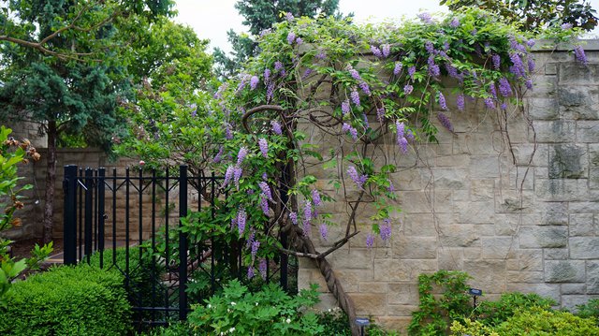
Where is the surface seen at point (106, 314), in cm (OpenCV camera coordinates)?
(-164, 125, 389)

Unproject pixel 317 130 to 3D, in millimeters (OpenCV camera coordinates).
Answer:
(156, -320, 3916)

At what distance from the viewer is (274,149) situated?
385 centimetres

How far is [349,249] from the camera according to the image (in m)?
3.92

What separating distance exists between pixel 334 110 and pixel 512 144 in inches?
61.1

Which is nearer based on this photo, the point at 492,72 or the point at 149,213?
the point at 492,72

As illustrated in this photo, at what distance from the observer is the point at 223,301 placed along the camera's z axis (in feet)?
12.3

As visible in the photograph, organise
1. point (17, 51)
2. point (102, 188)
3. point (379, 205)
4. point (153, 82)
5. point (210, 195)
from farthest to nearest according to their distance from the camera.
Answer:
1. point (153, 82)
2. point (17, 51)
3. point (210, 195)
4. point (102, 188)
5. point (379, 205)

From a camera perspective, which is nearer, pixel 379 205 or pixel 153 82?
pixel 379 205

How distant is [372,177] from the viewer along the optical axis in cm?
365

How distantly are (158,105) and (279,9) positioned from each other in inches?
236

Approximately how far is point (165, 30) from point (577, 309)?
619 inches

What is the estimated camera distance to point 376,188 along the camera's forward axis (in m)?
3.89

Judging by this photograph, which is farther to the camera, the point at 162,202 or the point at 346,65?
the point at 162,202

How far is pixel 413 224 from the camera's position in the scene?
3.90 metres

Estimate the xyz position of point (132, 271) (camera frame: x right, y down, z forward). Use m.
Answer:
(-1.65, 1.03, 4.54)

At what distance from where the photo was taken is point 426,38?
12.4 ft

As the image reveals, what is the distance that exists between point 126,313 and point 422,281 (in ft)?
8.86

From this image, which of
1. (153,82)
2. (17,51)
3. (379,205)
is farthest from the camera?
(153,82)

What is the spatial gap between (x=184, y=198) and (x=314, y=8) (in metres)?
8.68

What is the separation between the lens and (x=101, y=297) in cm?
384

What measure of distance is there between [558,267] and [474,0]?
4205mm

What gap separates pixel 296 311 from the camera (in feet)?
12.1
